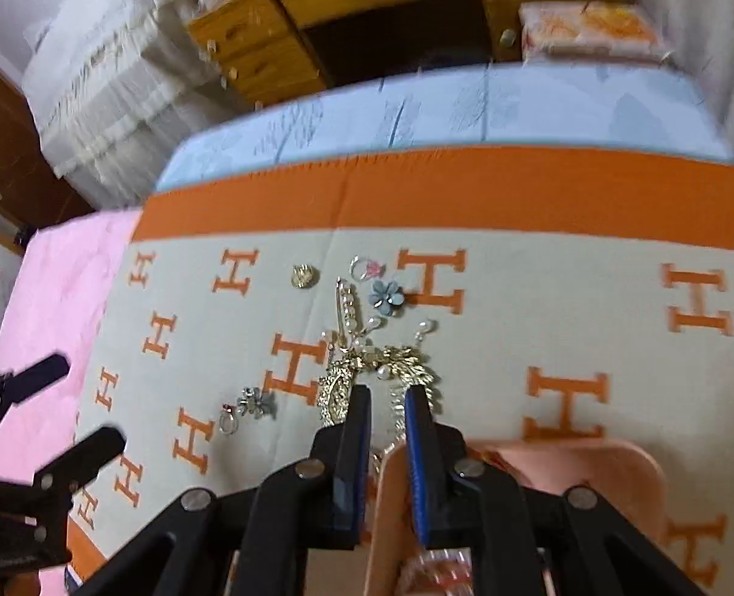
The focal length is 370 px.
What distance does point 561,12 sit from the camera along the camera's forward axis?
17.54 inches

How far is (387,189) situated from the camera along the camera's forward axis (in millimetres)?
277

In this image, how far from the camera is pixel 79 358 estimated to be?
0.635 m

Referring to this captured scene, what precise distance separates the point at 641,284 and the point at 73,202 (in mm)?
2829

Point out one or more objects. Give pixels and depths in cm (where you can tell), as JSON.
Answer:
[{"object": "pink tray", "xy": [615, 463], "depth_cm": 12.2}, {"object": "gold necklace", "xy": [378, 372]}, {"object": "pearl hairpin", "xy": [349, 313], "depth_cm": 24.5}, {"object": "thin ring", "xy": [364, 267]}, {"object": "gold button-like stud", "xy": [303, 276], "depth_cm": 27.2}]

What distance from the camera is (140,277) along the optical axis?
0.381 metres

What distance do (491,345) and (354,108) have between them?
277 mm

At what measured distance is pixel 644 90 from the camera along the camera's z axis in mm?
221

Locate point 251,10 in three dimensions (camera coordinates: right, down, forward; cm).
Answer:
(-32.1, -76.9, 74.3)

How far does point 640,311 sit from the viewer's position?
0.556ft

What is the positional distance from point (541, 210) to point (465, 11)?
77.1cm

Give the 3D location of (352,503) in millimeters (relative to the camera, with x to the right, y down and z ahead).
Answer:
(-4, 45, 72)

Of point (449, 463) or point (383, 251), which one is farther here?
point (383, 251)

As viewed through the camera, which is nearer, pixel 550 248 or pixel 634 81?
pixel 550 248

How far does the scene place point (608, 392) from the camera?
0.533ft

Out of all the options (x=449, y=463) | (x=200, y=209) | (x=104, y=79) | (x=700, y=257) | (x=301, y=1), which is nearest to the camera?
(x=449, y=463)

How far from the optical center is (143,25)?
2.618 feet

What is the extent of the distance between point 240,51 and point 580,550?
4.005 ft
